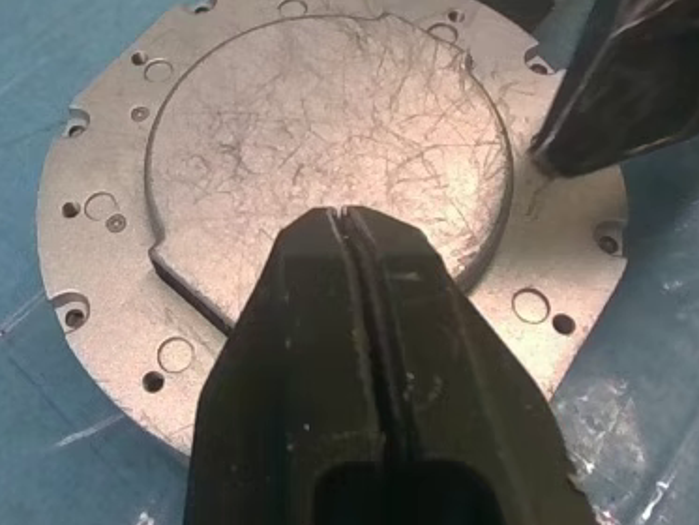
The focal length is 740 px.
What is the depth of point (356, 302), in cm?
7.2
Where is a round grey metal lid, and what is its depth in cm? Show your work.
Pixel: (298, 90)
Edges: (39, 242), (531, 163)
Size in pixels = sqrt((531 - 39)^2 + (242 - 163)^2) = 498 px
Real size ≈ 8.0 cm
Depth = focal length * real size / size in pixels = 740 * 8.0 / 498 = 11.9 cm
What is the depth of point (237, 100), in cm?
12.8
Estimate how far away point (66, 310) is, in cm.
11.4
